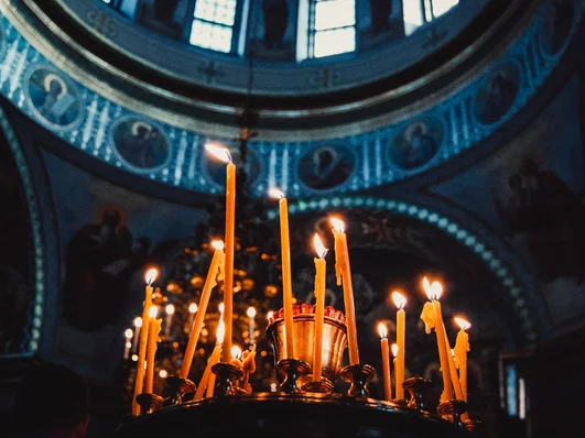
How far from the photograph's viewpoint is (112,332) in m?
9.87

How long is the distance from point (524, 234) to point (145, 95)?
5890mm

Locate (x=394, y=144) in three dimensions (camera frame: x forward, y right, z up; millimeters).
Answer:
(10218, 1528, 1109)

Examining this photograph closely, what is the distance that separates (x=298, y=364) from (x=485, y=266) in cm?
750

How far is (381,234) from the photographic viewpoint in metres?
9.81

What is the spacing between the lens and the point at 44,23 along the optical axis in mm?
9449

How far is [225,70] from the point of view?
36.8 feet

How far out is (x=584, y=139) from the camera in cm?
769

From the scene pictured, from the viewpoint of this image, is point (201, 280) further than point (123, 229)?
No

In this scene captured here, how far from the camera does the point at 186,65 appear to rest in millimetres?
11054

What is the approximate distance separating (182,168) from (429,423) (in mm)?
9159

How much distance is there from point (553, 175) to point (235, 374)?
23.7ft

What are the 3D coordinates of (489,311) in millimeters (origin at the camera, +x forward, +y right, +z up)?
(8981, 2591, -1223)

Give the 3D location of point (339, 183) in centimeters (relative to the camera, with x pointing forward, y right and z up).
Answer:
(1036, 72, 54)

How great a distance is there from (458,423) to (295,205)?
8.27 m

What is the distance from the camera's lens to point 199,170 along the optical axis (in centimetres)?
1061

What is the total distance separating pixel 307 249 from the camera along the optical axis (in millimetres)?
10224

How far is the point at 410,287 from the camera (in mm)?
9746

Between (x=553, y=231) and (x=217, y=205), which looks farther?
(x=217, y=205)

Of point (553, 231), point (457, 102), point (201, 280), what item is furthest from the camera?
point (457, 102)

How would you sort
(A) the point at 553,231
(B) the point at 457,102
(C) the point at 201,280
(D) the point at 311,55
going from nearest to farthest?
(C) the point at 201,280 < (A) the point at 553,231 < (B) the point at 457,102 < (D) the point at 311,55

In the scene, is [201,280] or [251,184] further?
[251,184]

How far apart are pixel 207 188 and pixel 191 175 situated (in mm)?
326
